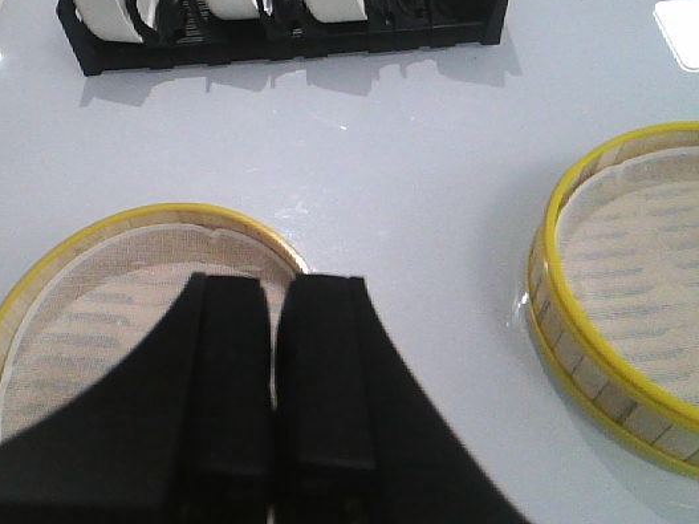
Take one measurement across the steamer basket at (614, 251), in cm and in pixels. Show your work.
Real size: about 18.5 cm
Opposite edges: (613, 139), (613, 431)
Apparent size = 431 - 139 = 292 px
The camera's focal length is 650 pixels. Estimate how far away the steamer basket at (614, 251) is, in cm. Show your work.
Distance from the camera = focal length * real size / apparent size = 650 * 18.5 / 292 = 41.2 cm
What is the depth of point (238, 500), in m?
0.072
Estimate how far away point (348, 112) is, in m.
0.576
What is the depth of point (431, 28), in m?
0.597
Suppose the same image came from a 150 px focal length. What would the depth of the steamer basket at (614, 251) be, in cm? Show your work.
Distance from the camera = focal length * real size / apparent size = 150 * 18.5 / 292 = 9.5 cm
